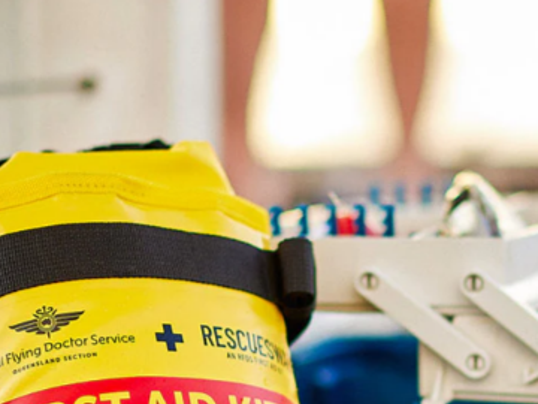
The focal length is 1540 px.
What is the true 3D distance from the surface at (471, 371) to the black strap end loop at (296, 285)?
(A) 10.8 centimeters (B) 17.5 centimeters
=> A
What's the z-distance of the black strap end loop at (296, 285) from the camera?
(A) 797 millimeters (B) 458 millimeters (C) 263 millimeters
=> A
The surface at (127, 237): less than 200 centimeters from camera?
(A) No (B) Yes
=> B
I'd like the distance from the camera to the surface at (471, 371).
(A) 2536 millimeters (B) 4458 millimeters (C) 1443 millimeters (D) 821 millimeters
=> D
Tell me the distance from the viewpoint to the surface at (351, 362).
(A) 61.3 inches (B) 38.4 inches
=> B
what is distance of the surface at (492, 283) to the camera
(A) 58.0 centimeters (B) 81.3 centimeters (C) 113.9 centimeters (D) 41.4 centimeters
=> B
